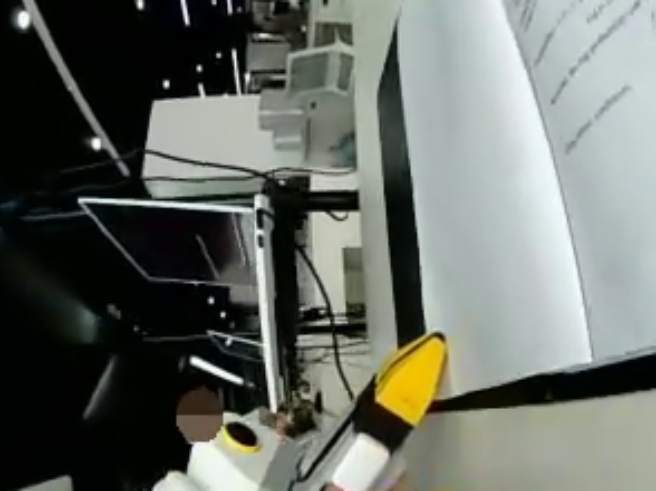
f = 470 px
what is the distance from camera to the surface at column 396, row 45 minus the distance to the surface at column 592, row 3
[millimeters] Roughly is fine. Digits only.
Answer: 289
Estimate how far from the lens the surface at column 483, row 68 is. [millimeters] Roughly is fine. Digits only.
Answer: 178
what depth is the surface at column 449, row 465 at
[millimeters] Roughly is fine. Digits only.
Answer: 250
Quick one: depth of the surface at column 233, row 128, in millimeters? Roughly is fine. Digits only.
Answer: 4557
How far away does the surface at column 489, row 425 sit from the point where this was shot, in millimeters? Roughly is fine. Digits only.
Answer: 195
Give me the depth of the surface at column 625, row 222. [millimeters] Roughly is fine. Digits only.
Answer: 90
